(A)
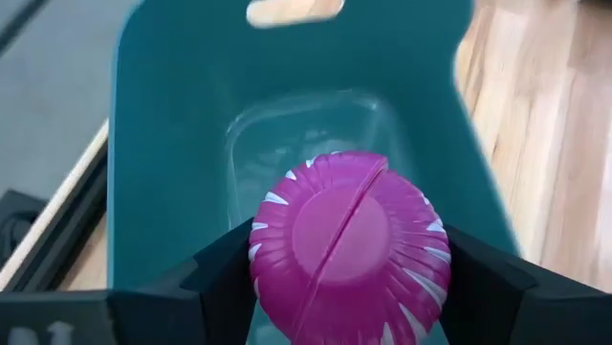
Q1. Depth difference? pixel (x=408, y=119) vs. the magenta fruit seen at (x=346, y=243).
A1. roughly 17.3 centimeters

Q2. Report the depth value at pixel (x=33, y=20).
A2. roughly 136.6 centimeters

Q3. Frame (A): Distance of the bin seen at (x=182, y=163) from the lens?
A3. roughly 18.2 centimeters

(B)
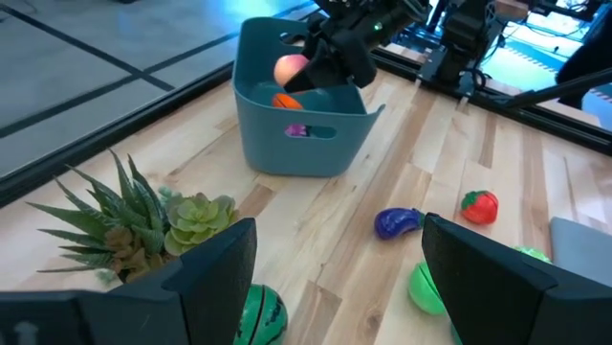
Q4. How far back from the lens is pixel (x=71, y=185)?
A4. roughly 36.4 centimeters

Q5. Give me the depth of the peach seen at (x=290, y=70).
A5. roughly 39.4 centimeters

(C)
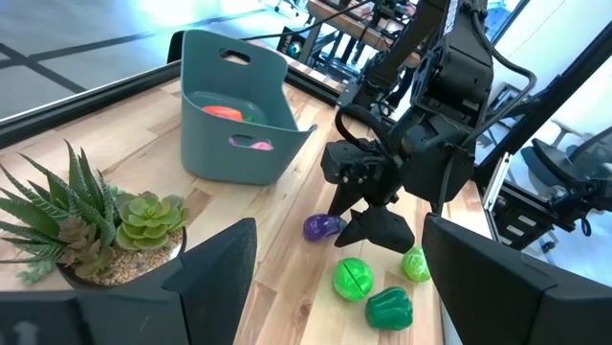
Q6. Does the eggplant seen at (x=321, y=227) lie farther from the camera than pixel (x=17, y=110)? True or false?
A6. false

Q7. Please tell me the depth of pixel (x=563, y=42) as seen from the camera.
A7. roughly 318.3 centimeters

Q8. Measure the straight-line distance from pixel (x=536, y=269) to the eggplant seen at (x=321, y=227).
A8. roughly 36.9 centimeters

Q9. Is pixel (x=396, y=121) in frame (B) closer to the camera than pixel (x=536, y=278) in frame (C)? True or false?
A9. false

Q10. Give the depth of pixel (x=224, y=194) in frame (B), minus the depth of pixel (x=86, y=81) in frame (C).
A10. -146.8 centimeters

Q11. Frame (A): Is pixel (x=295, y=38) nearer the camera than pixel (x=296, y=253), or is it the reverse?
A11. pixel (x=296, y=253)

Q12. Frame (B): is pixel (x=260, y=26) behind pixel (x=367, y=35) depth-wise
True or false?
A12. true

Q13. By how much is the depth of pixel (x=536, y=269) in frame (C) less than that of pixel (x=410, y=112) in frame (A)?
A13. 17.6 centimeters

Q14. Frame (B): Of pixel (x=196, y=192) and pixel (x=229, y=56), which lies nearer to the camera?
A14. pixel (x=196, y=192)

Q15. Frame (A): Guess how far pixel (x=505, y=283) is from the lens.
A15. roughly 6.2 centimeters

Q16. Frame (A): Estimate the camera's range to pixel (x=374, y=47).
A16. roughly 22.1 centimeters

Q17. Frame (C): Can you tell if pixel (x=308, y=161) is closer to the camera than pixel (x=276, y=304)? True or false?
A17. false

